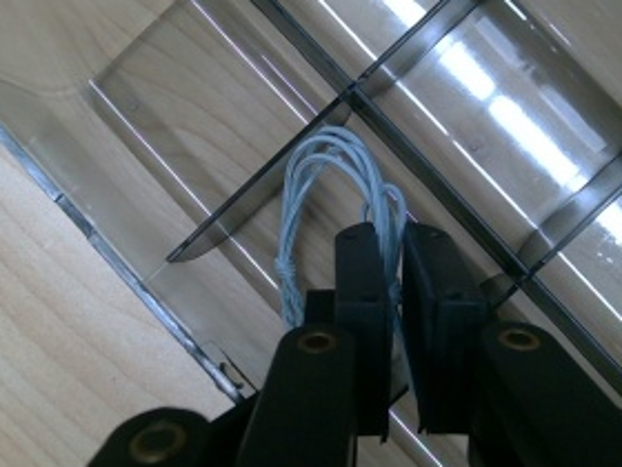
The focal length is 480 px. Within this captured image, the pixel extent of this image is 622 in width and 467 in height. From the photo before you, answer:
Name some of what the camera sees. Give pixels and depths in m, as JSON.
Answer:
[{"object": "tray", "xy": [45, 85], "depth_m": 0.147}]

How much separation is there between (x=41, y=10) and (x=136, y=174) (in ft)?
0.187

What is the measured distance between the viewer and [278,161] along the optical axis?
4.76 inches

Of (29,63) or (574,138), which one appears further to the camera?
(29,63)

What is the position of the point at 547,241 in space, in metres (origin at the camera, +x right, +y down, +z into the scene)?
(0.064, 0.002, 0.125)

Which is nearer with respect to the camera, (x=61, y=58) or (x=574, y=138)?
(x=574, y=138)

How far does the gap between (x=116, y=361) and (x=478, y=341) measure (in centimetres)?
11.1

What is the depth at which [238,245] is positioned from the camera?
0.139 metres

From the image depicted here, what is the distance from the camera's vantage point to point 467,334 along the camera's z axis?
0.073 m

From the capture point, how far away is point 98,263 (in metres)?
0.145

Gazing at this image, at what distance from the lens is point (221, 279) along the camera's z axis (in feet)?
0.458

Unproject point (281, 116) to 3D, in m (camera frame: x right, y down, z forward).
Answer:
(-0.008, -0.033, 0.138)

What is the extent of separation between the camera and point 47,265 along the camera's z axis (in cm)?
14.6

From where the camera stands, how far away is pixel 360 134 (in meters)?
0.133

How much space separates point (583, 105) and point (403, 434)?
103 mm

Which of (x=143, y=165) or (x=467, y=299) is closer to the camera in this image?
(x=467, y=299)

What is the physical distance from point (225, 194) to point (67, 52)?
0.063 m

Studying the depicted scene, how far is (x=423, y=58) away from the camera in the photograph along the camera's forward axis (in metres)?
0.131
